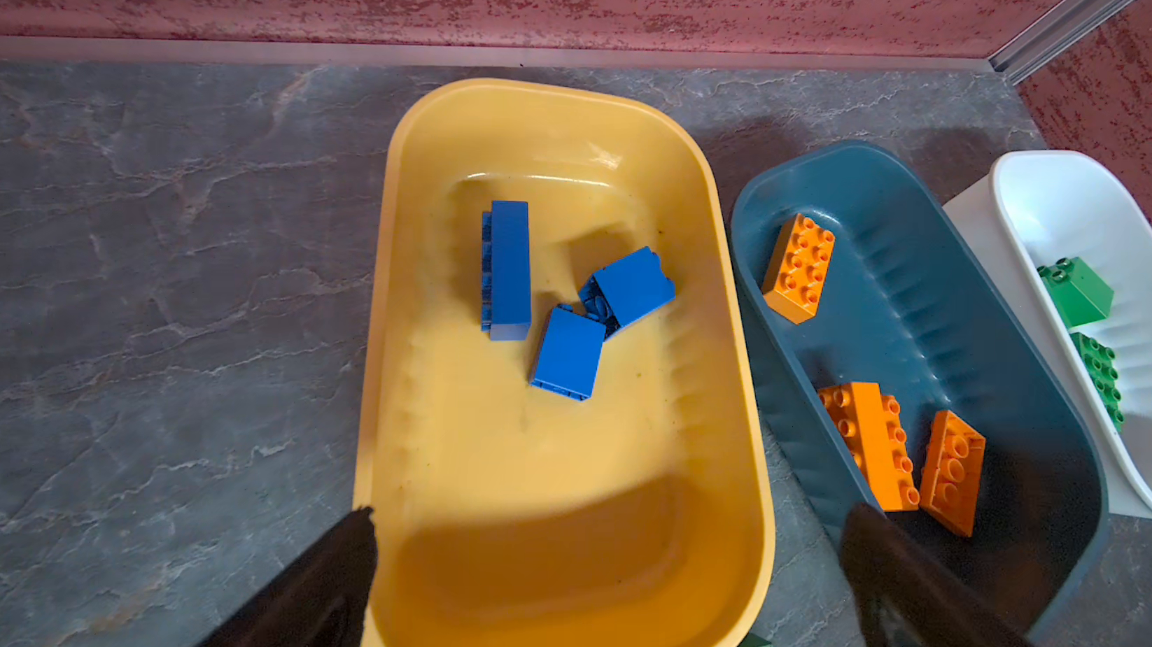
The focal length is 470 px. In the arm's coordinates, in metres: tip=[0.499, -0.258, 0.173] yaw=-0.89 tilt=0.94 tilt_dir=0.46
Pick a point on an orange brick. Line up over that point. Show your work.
Orange brick: at (952, 469)
Spot straight below the gripper: (515, 518)
Offset right in the picture ≈ 0.276 m
Offset up in the picture ≈ 0.021 m
Picture right, in the arm's axes = (cos(yaw), sin(yaw)) = (cos(-0.89), sin(-0.89)) = (0.629, -0.777)
Picture up, in the arm's axes = (-sin(yaw), cos(yaw)) = (0.777, 0.629)
Move = offset right * picture right + offset up * picture up = 0.276 * (0.629, -0.777) + 0.021 * (0.777, 0.629) = (0.190, -0.201) m
Target = tip + move = (0.499, -0.258) + (0.190, -0.201) = (0.689, -0.459) m
Distance to move = sqrt(0.190^2 + (-0.201)^2) = 0.277 m
Lined up before moving (within 0.02 m)? 0.277 >= 0.02, so no
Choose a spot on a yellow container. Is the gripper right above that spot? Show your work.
Yellow container: at (574, 524)
Spot straight below the gripper: (515, 518)
Offset right in the picture ≈ 0.029 m
Offset up in the picture ≈ -0.003 m
Picture right, in the arm's axes = (cos(yaw), sin(yaw)) = (cos(-0.89), sin(-0.89)) = (0.629, -0.777)
Picture up, in the arm's axes = (-sin(yaw), cos(yaw)) = (0.777, 0.629)
Move = offset right * picture right + offset up * picture up = 0.029 * (0.629, -0.777) + (-0.003) * (0.777, 0.629) = (0.016, -0.024) m
Target = tip + move = (0.499, -0.258) + (0.016, -0.024) = (0.515, -0.282) m
Distance to move = sqrt(0.016^2 + (-0.024)^2) = 0.029 m
Lined up (within 0.02 m)? 0.029 >= 0.02, so no
